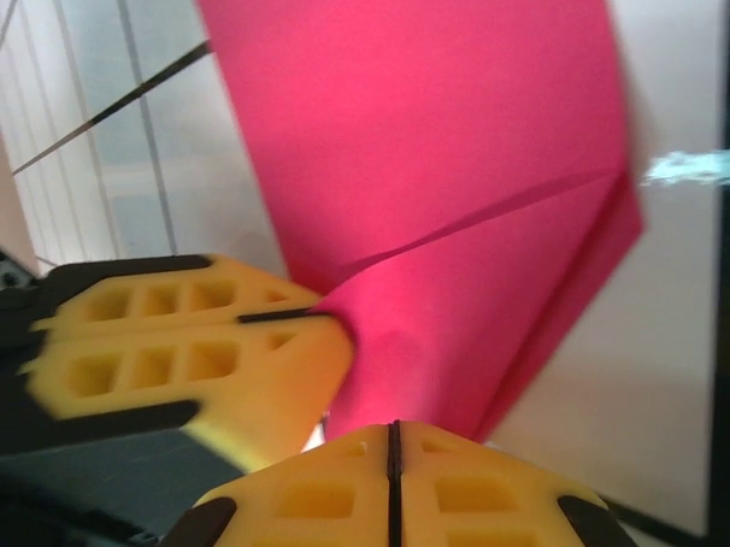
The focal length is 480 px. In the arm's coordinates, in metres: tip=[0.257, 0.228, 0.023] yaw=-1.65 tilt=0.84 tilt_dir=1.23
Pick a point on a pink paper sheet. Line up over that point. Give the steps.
Pink paper sheet: at (431, 122)
Going straight down, the gripper lands at: (437, 423)
Gap right in the picture ≈ -0.002 m
Gap up in the picture ≈ 0.061 m
Picture right, in the arm's axes = (cos(yaw), sin(yaw)) = (cos(-1.65), sin(-1.65)) = (-0.079, -0.997)
Picture up, in the arm's axes = (-sin(yaw), cos(yaw)) = (0.997, -0.079)
Move = gap right · picture right + gap up · picture up = -0.002 · (-0.079, -0.997) + 0.061 · (0.997, -0.079) = (0.061, -0.003) m
New position = tip + move = (0.257, 0.228) + (0.061, -0.003) = (0.318, 0.225) m
Distance to move = √(0.061² + (-0.003)²) = 0.061 m
Lined up to begin with (within 0.02 m)? 0.061 ≥ 0.02, so no
